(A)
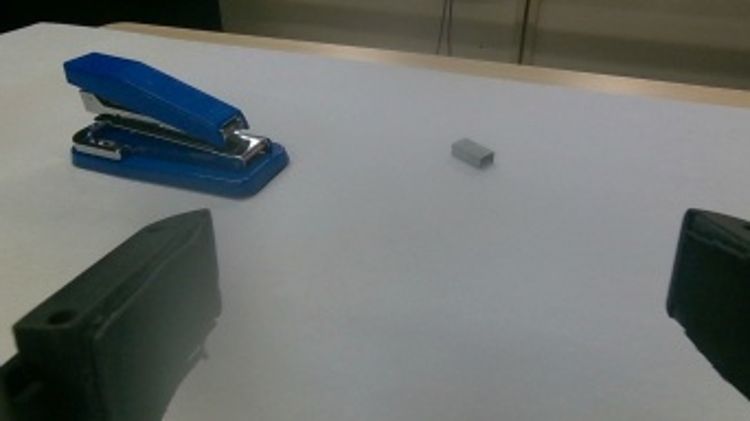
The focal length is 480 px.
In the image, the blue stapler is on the left.
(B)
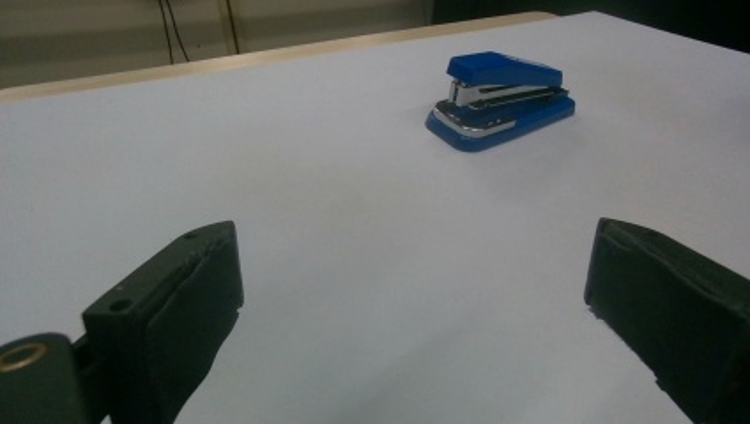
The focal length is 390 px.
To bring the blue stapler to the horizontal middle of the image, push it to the left.
